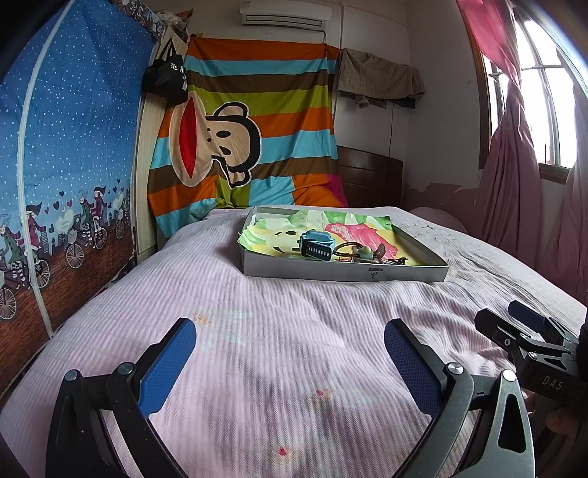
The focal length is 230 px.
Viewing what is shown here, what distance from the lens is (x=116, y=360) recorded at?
0.105m

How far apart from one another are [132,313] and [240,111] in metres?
1.675

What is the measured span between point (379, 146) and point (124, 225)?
1933 millimetres

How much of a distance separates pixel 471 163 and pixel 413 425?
1502mm

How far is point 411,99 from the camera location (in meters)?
1.452

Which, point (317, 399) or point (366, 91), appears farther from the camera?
point (366, 91)

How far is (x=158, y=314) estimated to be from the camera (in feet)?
0.523

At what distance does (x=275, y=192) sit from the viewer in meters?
1.356

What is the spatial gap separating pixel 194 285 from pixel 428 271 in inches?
13.21

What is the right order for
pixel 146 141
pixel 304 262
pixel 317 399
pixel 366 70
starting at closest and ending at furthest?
pixel 317 399
pixel 304 262
pixel 146 141
pixel 366 70

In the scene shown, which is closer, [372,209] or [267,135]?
[372,209]

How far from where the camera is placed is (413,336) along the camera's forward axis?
8.6 centimetres

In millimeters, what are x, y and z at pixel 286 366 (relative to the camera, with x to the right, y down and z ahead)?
(-3, 84, 160)

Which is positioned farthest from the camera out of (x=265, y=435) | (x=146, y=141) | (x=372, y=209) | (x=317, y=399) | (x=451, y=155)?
(x=451, y=155)

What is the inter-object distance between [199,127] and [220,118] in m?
0.198

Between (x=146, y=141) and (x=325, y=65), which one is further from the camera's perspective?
(x=325, y=65)

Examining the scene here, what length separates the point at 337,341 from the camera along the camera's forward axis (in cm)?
21.3

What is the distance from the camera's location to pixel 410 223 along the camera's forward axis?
578 mm

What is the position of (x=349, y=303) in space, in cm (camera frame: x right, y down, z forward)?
(7.0, 5.6, 25.8)

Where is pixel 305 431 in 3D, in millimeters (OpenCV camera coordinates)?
(10, 111, 112)

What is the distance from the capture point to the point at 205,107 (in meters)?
1.259

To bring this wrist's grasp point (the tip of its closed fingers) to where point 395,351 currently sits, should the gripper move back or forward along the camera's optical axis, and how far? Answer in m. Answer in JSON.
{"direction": "back", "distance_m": 0.036}

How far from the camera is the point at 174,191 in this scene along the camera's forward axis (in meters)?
1.204

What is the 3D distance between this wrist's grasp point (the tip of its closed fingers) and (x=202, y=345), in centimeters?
7.7

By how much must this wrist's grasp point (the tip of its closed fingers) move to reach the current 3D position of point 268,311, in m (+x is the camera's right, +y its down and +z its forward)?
(-0.021, 0.019, 0.082)

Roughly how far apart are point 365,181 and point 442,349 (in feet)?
5.696

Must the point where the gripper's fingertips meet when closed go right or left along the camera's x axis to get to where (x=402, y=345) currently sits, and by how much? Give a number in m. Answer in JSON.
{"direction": "right", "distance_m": 0.051}
